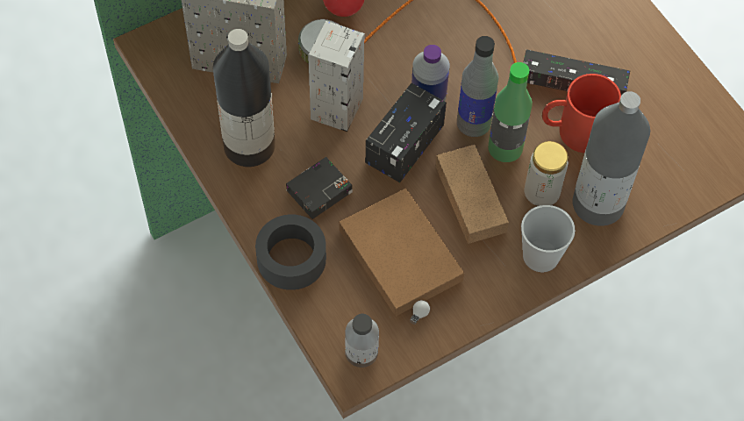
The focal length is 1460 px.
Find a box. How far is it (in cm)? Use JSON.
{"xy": [401, 252], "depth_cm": 235.7}
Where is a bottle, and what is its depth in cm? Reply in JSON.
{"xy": [478, 90], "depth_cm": 238.1}
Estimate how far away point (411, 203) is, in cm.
240.2
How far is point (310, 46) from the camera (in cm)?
254.7
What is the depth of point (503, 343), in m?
3.156
